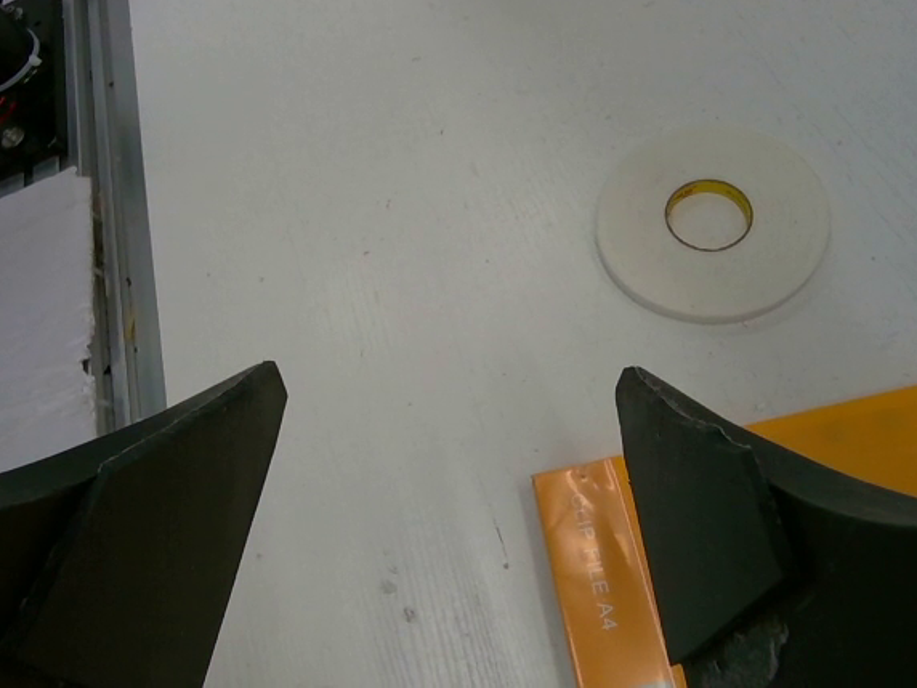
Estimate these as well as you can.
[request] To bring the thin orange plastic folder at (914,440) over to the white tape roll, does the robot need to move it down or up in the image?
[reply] Up.
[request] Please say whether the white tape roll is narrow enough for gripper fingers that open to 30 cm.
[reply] Yep.
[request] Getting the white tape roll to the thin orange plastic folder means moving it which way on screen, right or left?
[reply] Right.
